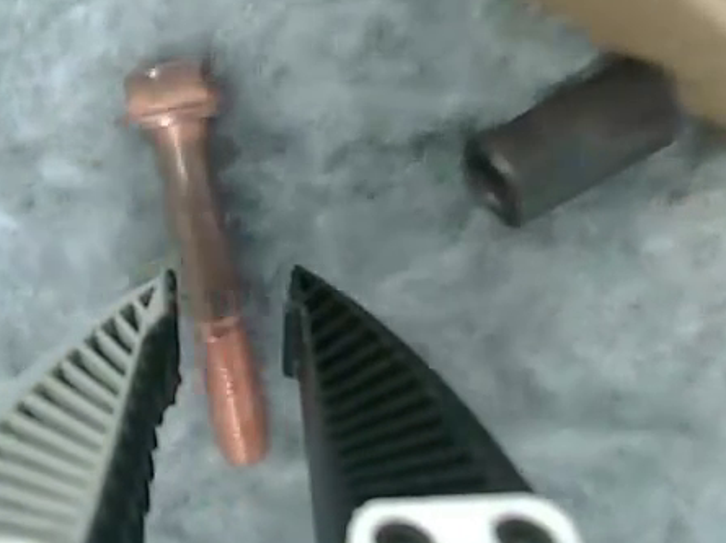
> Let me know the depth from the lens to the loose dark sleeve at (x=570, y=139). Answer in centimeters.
12.0 centimeters
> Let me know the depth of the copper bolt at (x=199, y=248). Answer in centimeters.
12.2 centimeters
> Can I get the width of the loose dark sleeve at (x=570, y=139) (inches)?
0.7 inches
